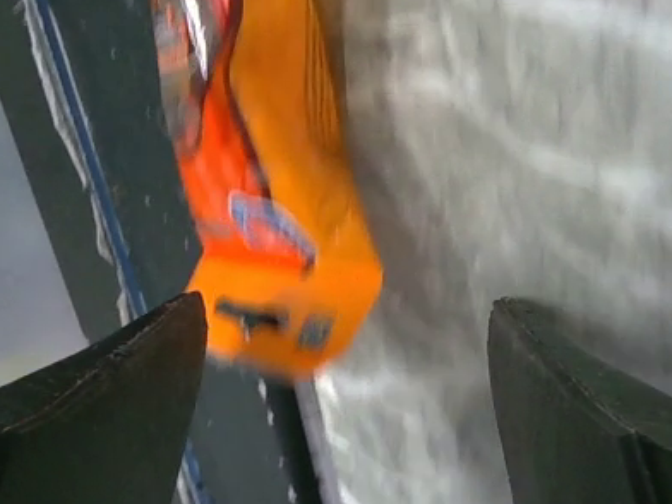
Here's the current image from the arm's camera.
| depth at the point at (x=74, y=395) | 9 cm |
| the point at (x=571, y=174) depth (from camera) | 13 cm |
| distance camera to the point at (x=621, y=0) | 11 cm |
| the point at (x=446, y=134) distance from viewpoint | 14 cm |
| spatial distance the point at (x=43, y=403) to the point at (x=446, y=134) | 9 cm |
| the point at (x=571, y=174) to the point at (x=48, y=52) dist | 19 cm |
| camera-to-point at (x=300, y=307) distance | 15 cm |
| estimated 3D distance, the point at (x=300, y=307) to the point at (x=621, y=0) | 9 cm |
